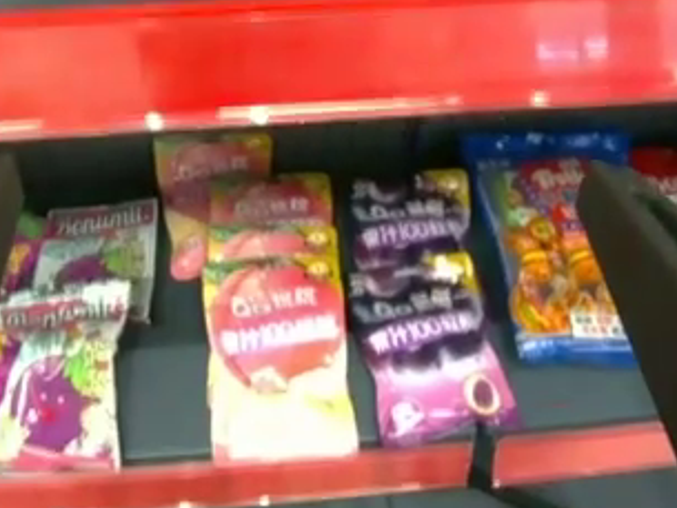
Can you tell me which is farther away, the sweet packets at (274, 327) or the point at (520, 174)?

point at (520, 174)

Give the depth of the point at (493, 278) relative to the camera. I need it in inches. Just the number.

26.1

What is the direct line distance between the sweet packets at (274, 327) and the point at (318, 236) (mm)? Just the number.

102

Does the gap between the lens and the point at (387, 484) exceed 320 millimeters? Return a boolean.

true

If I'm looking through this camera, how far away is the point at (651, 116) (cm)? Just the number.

75.9

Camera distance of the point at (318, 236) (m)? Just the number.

0.646

